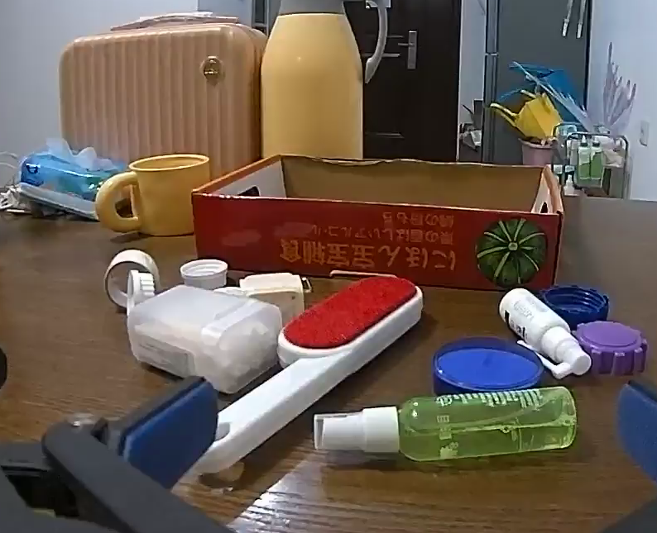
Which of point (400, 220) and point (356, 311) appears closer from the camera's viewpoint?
point (356, 311)

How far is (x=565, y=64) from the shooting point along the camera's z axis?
2.942 m

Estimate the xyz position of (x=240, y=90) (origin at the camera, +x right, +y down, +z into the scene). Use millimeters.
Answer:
(-119, -226, 775)

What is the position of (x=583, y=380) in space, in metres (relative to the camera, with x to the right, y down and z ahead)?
(0.156, 0.072, 0.354)

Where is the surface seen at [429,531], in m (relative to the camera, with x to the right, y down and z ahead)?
(0.040, 0.114, 0.244)

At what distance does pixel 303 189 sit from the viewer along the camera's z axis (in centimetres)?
75.2

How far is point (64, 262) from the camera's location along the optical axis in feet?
1.959

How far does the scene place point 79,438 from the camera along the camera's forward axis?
85 mm

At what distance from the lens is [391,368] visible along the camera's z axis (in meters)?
0.384

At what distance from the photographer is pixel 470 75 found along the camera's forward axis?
4603mm

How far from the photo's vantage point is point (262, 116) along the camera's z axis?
2.616 ft

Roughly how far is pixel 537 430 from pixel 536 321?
0.119m

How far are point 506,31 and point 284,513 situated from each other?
3161 mm

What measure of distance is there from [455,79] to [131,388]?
4.695 meters

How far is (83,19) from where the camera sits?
117.07 inches

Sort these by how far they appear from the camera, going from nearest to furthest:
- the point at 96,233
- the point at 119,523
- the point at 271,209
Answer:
the point at 119,523 < the point at 271,209 < the point at 96,233

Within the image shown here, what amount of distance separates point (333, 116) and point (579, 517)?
24.50 inches

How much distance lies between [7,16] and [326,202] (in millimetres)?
3496

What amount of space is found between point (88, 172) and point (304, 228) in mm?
363

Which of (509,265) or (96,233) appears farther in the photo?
(96,233)

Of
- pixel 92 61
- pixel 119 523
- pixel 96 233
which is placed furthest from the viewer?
pixel 92 61

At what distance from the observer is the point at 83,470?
0.076 m
